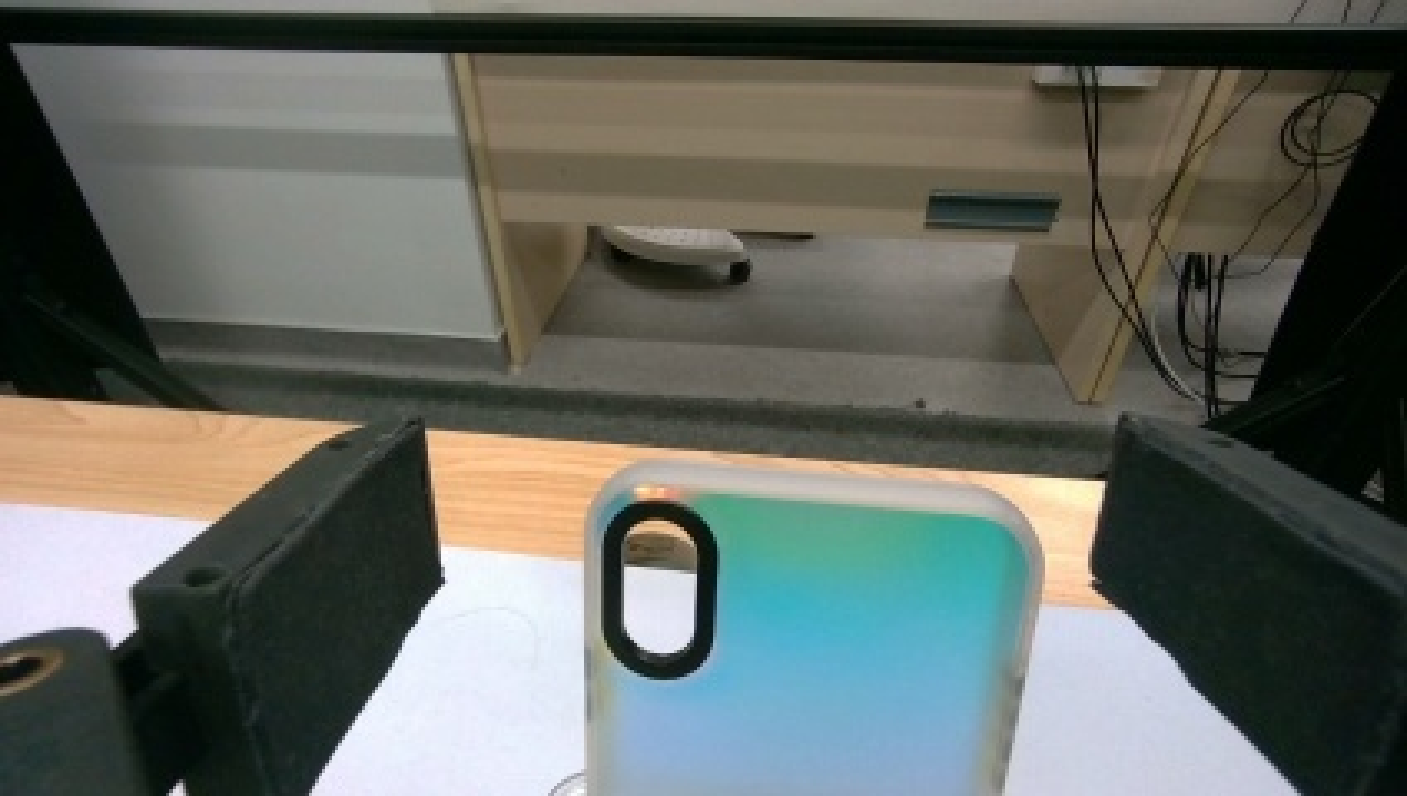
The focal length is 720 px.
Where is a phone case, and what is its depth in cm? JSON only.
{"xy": [811, 648], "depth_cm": 12.2}
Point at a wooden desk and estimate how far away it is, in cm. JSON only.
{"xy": [798, 150], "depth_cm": 121.8}
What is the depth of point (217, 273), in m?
1.477
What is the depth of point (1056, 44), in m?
0.782
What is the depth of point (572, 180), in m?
1.307
